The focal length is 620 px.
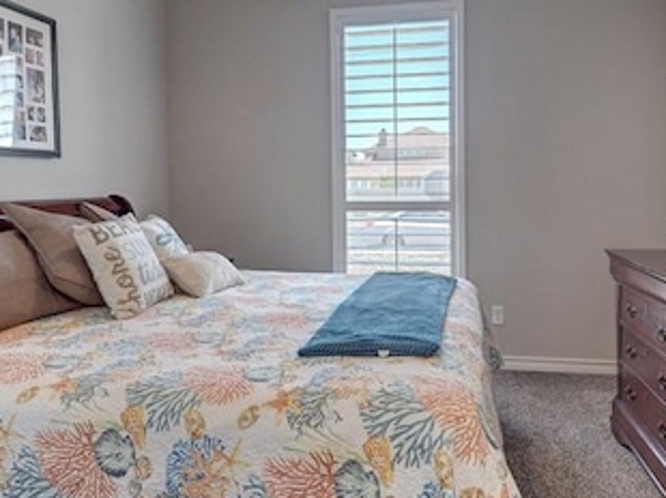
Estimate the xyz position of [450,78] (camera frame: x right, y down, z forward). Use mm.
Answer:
(745, -1097, 3860)

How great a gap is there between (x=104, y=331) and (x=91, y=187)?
5.53ft

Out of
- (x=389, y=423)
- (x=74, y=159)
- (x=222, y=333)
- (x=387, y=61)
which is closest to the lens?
(x=389, y=423)

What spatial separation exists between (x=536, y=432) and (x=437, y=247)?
1.37 meters

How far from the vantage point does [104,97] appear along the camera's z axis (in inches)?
141

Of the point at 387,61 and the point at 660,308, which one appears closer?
the point at 660,308

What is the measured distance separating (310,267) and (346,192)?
1.85 feet

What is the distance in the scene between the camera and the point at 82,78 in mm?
3368

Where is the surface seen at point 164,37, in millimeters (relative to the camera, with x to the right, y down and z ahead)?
(-1181, -1494, 4237)

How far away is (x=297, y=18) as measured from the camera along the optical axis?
13.2ft

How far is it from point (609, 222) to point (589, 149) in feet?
1.50

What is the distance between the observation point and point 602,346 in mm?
3878

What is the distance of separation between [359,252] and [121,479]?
9.14 ft

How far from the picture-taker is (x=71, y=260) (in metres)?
2.38

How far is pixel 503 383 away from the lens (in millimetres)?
3703

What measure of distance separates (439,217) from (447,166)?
0.34m

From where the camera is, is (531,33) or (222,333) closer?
(222,333)

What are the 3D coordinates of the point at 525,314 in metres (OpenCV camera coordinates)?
(1.20, 0.39, 3.94)

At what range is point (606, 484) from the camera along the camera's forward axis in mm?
2501

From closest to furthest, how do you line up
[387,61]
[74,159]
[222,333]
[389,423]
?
[389,423], [222,333], [74,159], [387,61]

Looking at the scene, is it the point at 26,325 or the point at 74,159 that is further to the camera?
the point at 74,159

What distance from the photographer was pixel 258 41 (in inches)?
162

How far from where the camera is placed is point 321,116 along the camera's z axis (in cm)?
407
